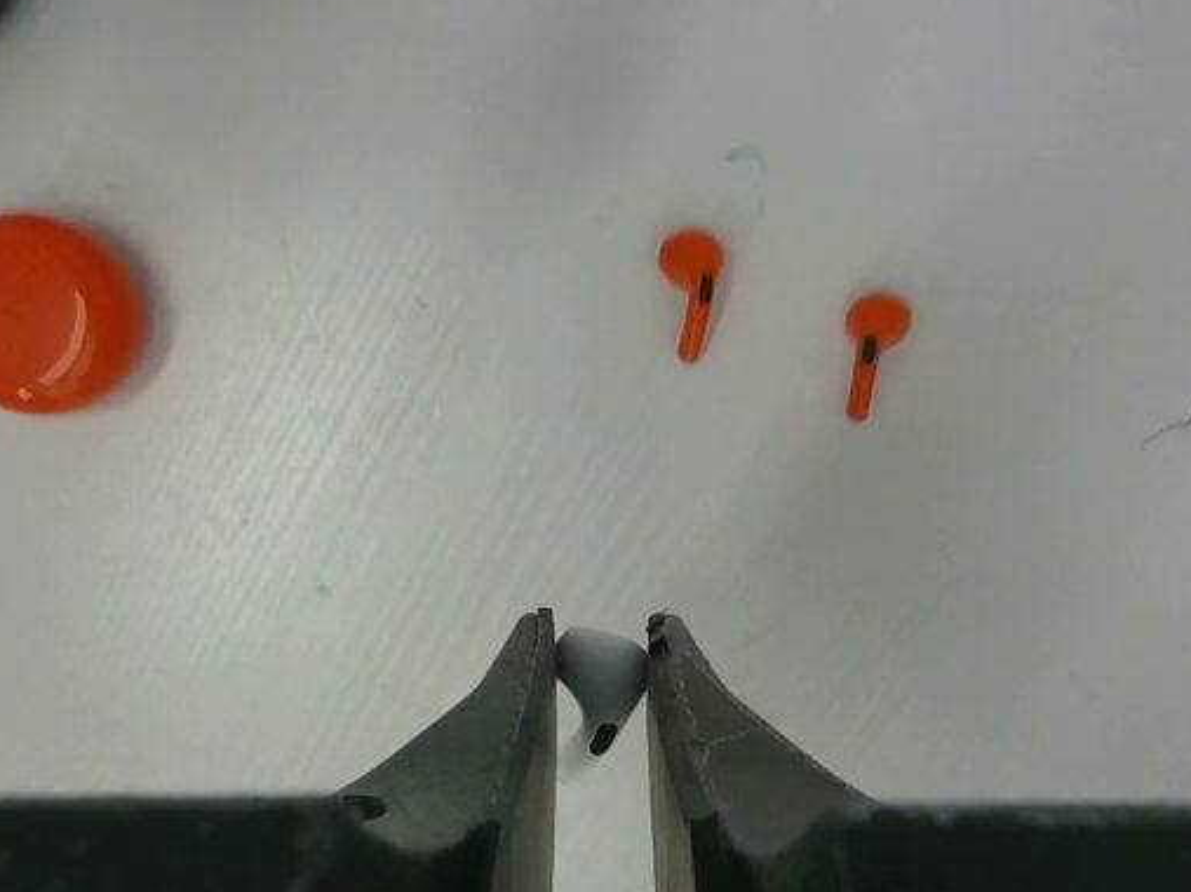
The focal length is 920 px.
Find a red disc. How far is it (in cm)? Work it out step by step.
Position in the image: (34, 311)
Endpoints: (37, 214), (37, 411)
Size in pixels = 411 - 214 = 197 px
Actual size ≈ 4.7 cm
Distance = focal length * actual size / size in pixels = 920 * 4.7 / 197 = 21.9 cm
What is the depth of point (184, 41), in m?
0.23
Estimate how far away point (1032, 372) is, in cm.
24.2
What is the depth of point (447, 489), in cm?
24.3
